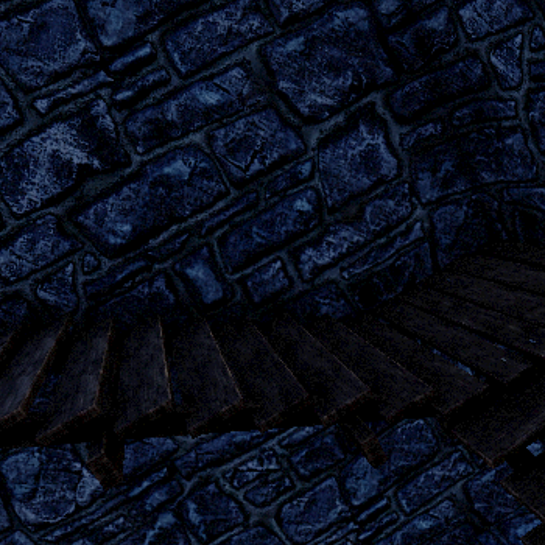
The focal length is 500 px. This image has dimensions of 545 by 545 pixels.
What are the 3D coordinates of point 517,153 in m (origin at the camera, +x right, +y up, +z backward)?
(2.11, 1.03, -4.37)

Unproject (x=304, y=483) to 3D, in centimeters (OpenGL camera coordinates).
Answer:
(32, -218, -520)

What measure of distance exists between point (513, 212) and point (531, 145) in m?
0.82

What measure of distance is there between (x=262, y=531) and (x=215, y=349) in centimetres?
269

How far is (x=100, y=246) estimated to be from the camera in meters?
4.26

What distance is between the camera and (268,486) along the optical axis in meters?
5.10

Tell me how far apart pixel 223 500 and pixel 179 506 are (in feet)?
1.42

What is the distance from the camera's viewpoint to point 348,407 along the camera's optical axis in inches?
115

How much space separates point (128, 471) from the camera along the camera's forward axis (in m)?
4.69

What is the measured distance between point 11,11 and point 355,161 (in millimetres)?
3118

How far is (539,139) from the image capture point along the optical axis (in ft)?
13.3

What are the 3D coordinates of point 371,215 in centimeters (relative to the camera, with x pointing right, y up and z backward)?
(95, 55, -486)

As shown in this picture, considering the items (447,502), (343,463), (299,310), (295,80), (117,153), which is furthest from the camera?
(447,502)

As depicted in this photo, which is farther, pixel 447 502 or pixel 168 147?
pixel 447 502

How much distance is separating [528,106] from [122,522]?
513 cm

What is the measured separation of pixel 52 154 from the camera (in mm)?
4037

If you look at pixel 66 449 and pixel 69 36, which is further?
pixel 66 449

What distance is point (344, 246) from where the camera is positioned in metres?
4.84

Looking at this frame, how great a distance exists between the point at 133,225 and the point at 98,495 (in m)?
2.58

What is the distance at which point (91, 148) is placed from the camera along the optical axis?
4.11 m

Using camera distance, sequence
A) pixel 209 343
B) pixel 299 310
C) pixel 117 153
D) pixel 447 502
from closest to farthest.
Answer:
pixel 209 343 < pixel 117 153 < pixel 299 310 < pixel 447 502

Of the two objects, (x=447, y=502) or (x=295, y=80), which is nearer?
(x=295, y=80)

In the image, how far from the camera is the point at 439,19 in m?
4.33
